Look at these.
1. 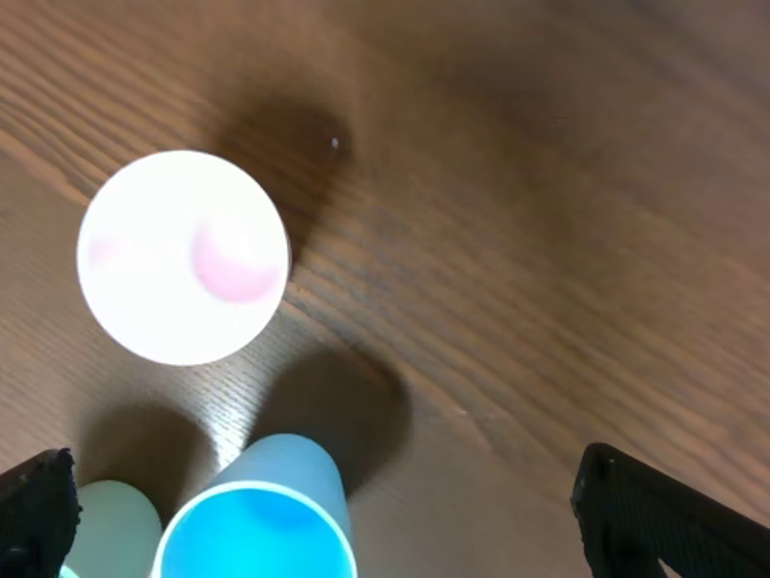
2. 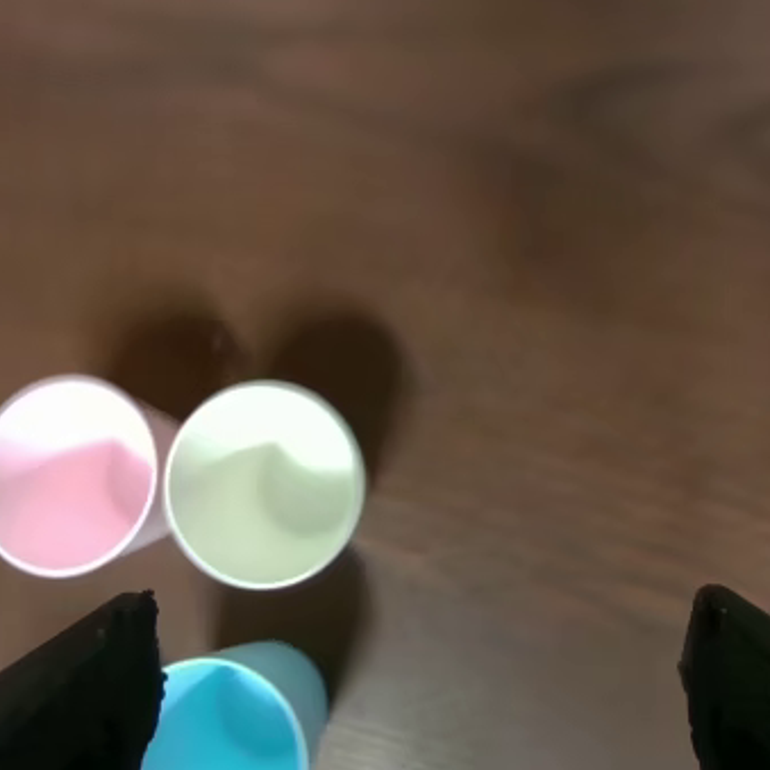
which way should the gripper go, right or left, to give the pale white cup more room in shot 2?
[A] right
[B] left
A
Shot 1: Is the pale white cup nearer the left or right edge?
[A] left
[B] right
A
